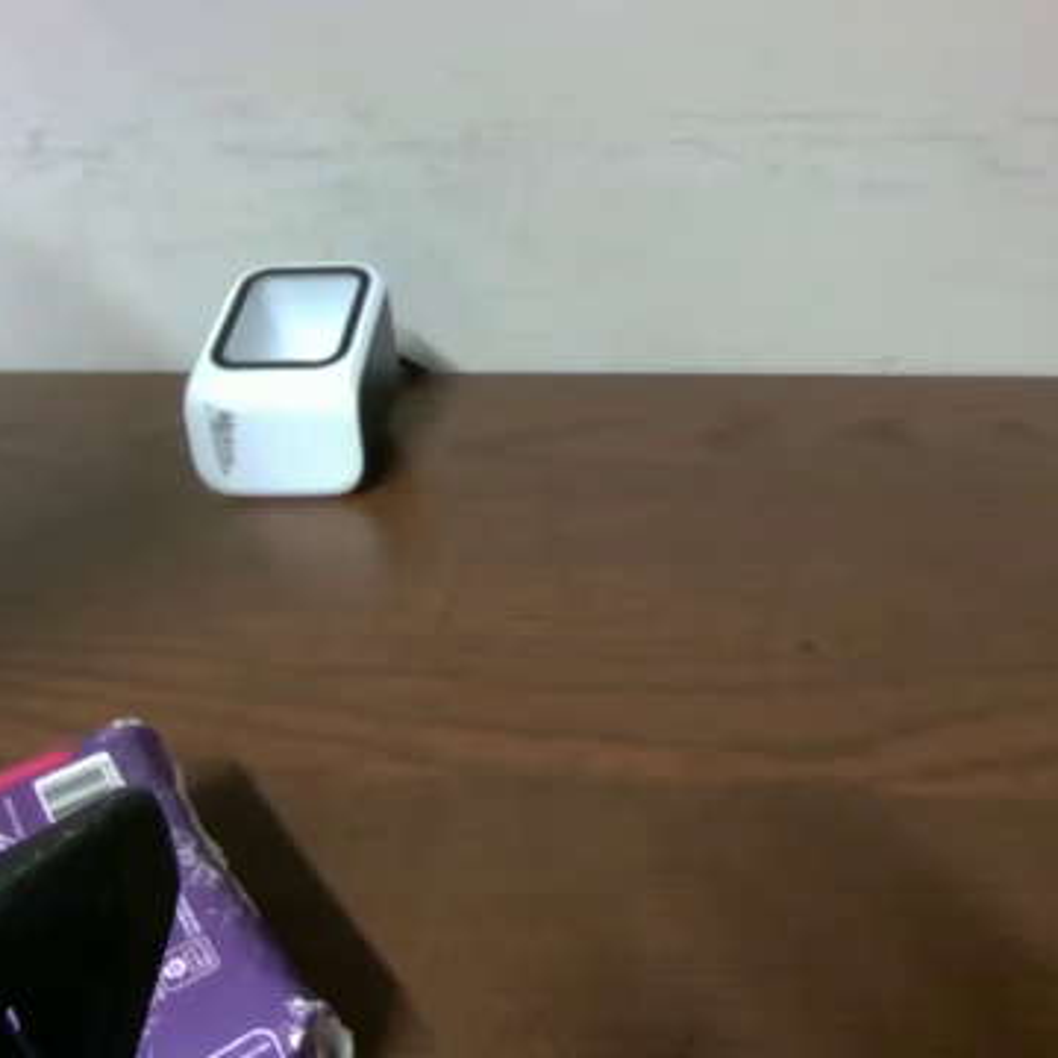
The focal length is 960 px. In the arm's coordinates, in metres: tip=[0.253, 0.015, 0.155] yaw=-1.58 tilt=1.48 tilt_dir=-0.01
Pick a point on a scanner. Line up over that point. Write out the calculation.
Scanner: pixel (289, 386)
Where the gripper would land: below the picture
Gap right in the picture ≈ -0.172 m
Gap up in the picture ≈ 0.365 m
Picture right, in the arm's axes = (cos(yaw), sin(yaw)) = (cos(-1.58), sin(-1.58)) = (-0.009, -1.000)
Picture up, in the arm's axes = (-sin(yaw), cos(yaw)) = (1.000, -0.009)
Move = gap right × picture right + gap up × picture up = -0.172 × (-0.009, -1.000) + 0.365 × (1.000, -0.009) = (0.367, 0.169) m
Goal = tip + move = (0.253, 0.015) + (0.367, 0.169) = (0.620, 0.184) m
Length of the move = √(0.367² + 0.169²) = 0.404 m
Already lined up (within 0.02 m)? 0.404 ≥ 0.02, so no
